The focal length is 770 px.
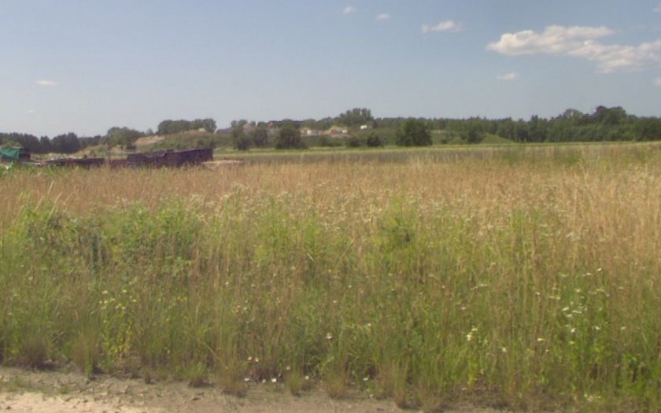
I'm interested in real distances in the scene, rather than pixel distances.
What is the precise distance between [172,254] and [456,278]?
2431 mm

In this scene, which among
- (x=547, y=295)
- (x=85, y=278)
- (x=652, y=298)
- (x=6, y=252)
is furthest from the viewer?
(x=6, y=252)

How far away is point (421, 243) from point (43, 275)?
368 centimetres

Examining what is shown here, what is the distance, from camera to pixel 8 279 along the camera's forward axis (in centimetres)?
687

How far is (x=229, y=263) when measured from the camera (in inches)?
270

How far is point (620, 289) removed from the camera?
611 cm

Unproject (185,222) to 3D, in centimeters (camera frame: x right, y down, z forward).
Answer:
(-125, 14, 658)

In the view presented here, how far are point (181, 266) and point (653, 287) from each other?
3519 millimetres

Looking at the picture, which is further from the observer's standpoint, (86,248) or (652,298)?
(86,248)

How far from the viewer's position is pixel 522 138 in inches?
1222

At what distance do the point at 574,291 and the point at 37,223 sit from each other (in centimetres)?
518

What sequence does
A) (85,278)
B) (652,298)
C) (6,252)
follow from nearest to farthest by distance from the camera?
(652,298), (85,278), (6,252)

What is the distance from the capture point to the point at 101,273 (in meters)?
6.55

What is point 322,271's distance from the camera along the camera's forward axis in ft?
22.8

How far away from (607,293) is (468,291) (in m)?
1.60

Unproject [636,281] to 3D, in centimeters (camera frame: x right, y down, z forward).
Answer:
(198, 46, 574)

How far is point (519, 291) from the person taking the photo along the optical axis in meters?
5.94

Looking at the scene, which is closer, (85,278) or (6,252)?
(85,278)

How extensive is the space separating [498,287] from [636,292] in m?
0.91

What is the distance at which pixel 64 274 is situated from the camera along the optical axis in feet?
21.9

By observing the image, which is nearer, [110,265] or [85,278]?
[85,278]

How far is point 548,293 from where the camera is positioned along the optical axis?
652 cm

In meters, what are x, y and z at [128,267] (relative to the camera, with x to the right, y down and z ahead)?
(-1.71, 0.51, 6.42)
